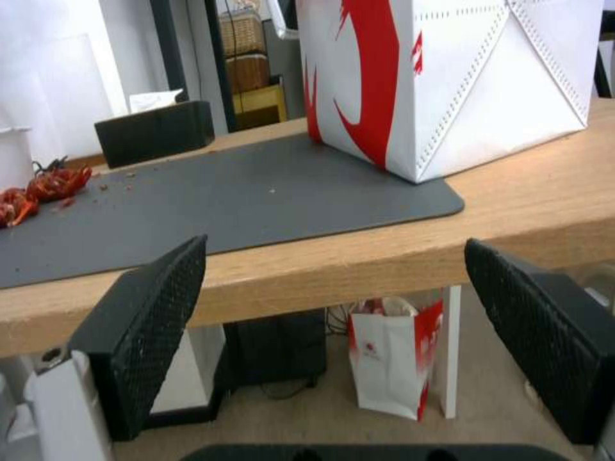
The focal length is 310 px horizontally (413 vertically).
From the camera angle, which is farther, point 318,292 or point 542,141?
point 542,141

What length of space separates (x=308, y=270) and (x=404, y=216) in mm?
76

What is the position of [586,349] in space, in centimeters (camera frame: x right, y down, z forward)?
(6.2, 2.0, 6.9)

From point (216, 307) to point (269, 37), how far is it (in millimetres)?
2690

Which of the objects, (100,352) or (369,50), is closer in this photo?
(100,352)

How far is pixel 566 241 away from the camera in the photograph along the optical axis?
0.173 meters

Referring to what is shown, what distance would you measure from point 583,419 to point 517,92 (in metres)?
0.262

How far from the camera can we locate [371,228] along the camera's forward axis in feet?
0.687

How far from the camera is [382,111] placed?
0.277 m

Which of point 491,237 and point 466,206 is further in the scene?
point 466,206

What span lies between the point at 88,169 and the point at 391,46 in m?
0.503

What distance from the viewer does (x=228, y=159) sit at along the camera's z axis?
1.688 feet

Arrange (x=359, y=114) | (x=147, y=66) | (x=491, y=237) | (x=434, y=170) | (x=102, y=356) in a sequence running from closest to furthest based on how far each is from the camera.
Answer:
(x=102, y=356) → (x=491, y=237) → (x=434, y=170) → (x=359, y=114) → (x=147, y=66)

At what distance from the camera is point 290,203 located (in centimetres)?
28.0

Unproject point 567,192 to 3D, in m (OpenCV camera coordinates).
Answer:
(0.171, -0.020, 0.201)

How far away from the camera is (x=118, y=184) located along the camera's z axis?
0.508m

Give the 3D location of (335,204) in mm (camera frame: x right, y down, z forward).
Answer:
(22, -17, 256)

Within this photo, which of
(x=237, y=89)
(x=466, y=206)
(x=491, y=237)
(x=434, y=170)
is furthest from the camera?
(x=237, y=89)

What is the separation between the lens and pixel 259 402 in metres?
1.149

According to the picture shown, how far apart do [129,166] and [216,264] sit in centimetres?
60.8

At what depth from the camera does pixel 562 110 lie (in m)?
0.289

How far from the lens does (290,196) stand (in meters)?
0.297

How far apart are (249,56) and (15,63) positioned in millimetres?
1560
